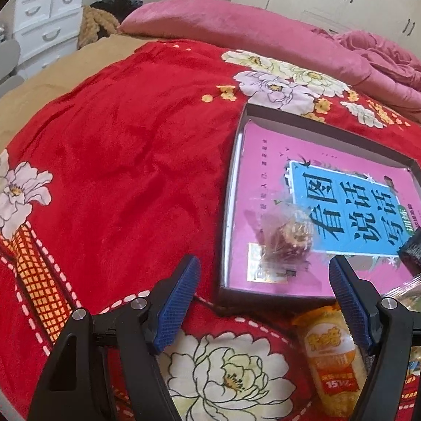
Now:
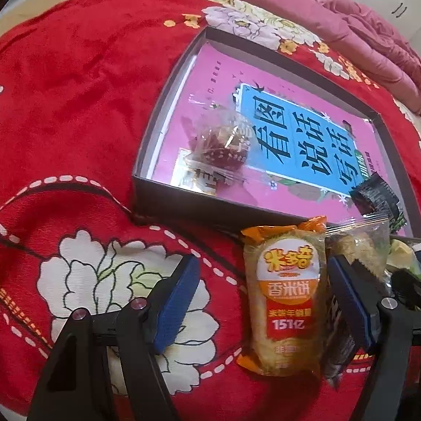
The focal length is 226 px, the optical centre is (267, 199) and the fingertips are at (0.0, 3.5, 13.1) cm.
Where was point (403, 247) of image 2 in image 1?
out of view
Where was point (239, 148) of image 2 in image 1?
[305, 246]
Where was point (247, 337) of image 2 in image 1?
[315, 393]
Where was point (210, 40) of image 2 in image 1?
[252, 117]
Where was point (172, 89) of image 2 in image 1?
[231, 184]
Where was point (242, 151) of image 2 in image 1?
[307, 248]
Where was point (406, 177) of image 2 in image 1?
out of view
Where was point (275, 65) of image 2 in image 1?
[316, 133]
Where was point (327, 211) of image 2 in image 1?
[378, 277]
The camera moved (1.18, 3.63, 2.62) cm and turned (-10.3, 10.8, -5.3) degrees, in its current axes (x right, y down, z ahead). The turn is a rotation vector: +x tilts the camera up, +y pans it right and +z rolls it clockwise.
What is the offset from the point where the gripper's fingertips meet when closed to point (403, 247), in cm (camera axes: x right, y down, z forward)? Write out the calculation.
Same point in image 1: out of view, so can't triangulate
Depth by eye ~ 16.9 cm
Right of the camera ~ 12.0 cm
Down from the camera ~ 4.3 cm
From the fingertips = (right, down, depth) - fingertips = (12.0, 4.3, 16.9) - (0.0, 3.5, 13.1) = (12.0, 0.8, 3.8) cm
Is that point where the fingertips would close? no
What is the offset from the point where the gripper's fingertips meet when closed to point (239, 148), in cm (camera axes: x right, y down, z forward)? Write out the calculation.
Same point in image 1: (305, 246)
Lens distortion: small
Without the rotation = (305, 246) rotated by (10.3, -10.8, 5.3) degrees = (259, 206)
Shift in y = 206 - 148 = 58 px
Pixels from centre = 206 - 199 = 7 px
Depth = (focal length * move down - pixels from centre * move ahead) / shift = (226 * 3.63 - 7 * 2.62) / 58 = (820.38 - 18.34) / 58 = 802.04 / 58 = 13.8 cm
Right of the camera = (x - centre x) * depth / focal length = (239 - 267) * 13.8 / 226 = -1.7 cm
Down from the camera = (y - centre y) * depth / focal length = (148 - 199) * 13.8 / 226 = -3.1 cm
From the fingertips = (right, down, depth) - fingertips = (-1.7, -3.1, 13.8) - (0.0, 3.5, 13.1) = (-1.7, -6.6, 0.7) cm
Is that point where the fingertips would close? no
